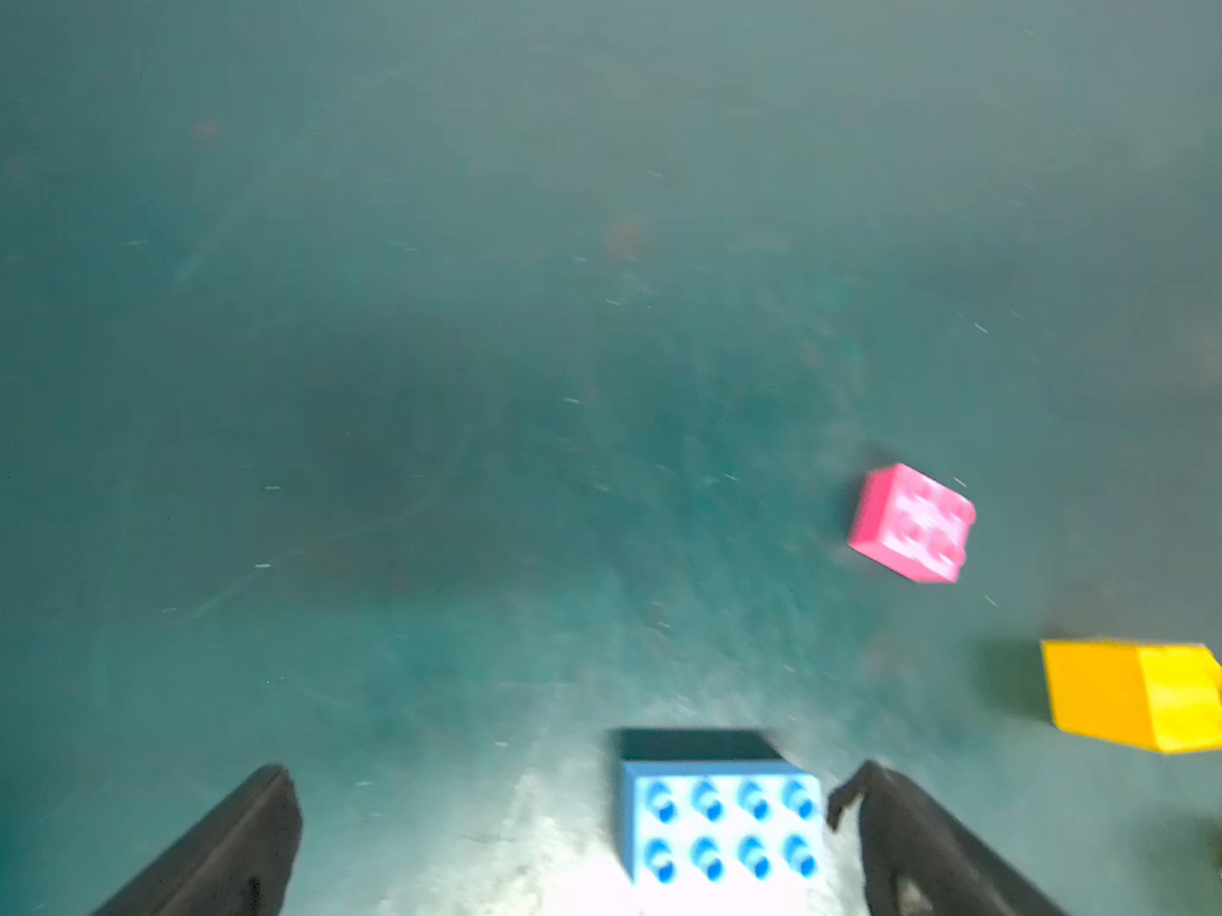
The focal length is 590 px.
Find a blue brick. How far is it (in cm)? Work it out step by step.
Pixel: (723, 821)
Endpoints: (621, 824), (821, 823)
Span in the image = √((821 - 621)² + (824 - 823)²) = 200 px
Physical span ≈ 6.6 cm
Distance from the camera = focal length · physical span / span in the image = 590 · 6.6 / 200 = 19.5 cm
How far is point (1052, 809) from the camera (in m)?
0.231
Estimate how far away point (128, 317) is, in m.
0.198
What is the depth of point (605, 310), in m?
0.233
